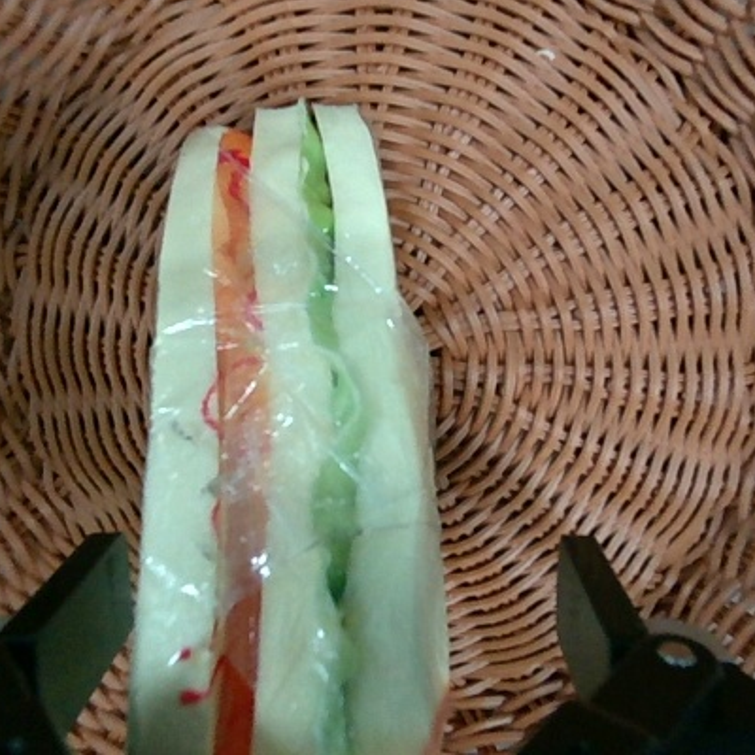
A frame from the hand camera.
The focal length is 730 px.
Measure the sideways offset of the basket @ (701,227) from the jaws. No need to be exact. 4 inches to the right
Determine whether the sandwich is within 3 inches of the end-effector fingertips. yep
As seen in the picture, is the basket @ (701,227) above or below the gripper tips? above
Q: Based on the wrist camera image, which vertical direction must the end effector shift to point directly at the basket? up
